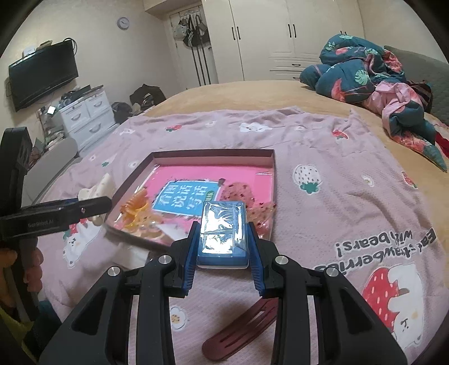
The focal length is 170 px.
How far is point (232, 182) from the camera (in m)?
0.33
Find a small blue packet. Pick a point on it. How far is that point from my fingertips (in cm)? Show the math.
Where the fingertips would meet: pixel (224, 232), depth: about 12.9 cm
Small blue packet: pixel (222, 247), depth: about 9.5 cm
Ahead = object depth - fingertip depth = 9.5 - 12.9 = -3.4 cm
Right of the fingertips: about -0.2 cm
Down from the fingertips: about 0.0 cm
Straight-line distance = sqrt(ahead^2 + right^2 + down^2) = sqrt((-3.4)^2 + (-0.2)^2 + 0.0^2) = 3.4 cm
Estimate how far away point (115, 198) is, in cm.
30.9
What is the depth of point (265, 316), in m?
0.14
